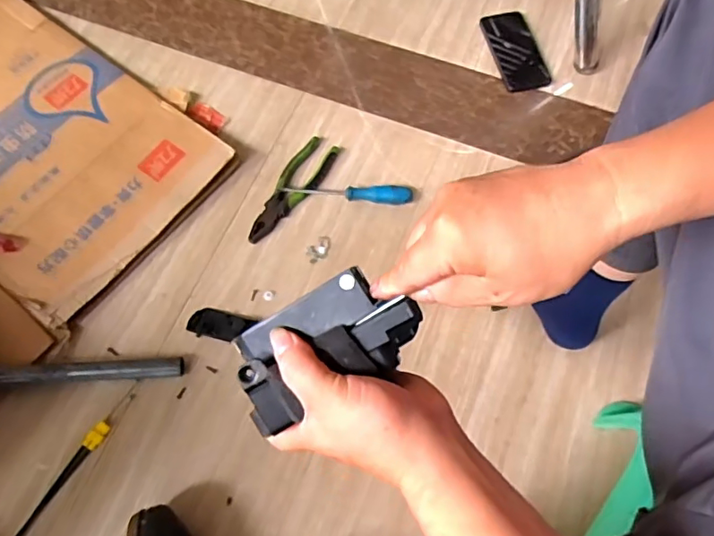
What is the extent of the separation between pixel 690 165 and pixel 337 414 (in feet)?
0.732

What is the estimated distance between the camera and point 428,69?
917 millimetres

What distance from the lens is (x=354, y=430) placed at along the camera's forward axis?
0.303 metres

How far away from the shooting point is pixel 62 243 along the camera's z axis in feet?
2.508

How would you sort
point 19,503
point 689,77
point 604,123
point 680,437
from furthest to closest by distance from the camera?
point 604,123
point 19,503
point 680,437
point 689,77

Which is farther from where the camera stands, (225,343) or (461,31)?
(461,31)

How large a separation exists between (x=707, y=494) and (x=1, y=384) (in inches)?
30.53

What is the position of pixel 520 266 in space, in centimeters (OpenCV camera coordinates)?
(8.2, -0.1, 26.4)

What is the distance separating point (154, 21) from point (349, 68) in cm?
36.4

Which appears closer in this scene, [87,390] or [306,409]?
[306,409]

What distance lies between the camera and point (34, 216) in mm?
783

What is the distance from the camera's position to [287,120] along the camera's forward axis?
859mm

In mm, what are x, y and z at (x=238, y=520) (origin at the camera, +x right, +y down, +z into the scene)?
(-144, 306, 644)

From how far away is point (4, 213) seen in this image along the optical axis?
31.04 inches

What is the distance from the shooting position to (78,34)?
0.935m

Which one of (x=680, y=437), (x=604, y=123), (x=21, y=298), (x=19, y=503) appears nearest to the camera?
(x=680, y=437)

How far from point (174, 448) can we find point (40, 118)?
0.564m

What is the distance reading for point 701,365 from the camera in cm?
39.2

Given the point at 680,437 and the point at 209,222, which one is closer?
the point at 680,437

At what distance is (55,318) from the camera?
71.6 centimetres

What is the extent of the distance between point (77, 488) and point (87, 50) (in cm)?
68.7

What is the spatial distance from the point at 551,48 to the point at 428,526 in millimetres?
887

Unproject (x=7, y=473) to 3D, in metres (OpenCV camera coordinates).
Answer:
(-0.443, 0.261, 0.672)
